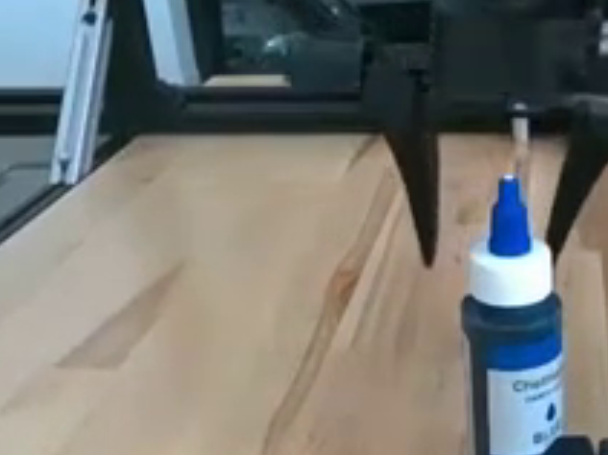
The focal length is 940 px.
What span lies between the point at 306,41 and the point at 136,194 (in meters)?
0.311

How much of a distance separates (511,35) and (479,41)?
1.1 cm

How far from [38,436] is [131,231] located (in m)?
0.219

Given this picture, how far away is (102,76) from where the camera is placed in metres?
0.763

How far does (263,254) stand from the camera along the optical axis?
0.562 meters

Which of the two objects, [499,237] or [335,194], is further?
[335,194]

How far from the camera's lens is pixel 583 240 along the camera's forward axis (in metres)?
0.532

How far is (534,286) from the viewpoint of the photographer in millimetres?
296

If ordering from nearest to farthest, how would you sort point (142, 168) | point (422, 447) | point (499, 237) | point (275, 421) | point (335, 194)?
point (499, 237) → point (422, 447) → point (275, 421) → point (335, 194) → point (142, 168)

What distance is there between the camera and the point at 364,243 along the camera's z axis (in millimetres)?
563

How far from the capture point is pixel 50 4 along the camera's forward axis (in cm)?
392.2

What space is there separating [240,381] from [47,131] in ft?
1.494

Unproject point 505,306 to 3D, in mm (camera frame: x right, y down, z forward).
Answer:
(65, 25, 296)

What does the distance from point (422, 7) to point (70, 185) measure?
1.488ft

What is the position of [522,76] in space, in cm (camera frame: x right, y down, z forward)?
(7.9, -5.5, 33.4)

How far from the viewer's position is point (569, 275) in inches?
19.34

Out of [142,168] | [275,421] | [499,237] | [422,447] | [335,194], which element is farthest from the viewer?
[142,168]

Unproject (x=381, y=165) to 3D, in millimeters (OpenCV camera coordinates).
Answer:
(59, -44, 687)

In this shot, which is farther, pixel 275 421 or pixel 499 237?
pixel 275 421

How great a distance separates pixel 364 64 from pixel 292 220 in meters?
0.224

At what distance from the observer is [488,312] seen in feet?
0.983

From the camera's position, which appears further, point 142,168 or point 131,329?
point 142,168

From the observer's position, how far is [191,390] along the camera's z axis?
0.434 meters
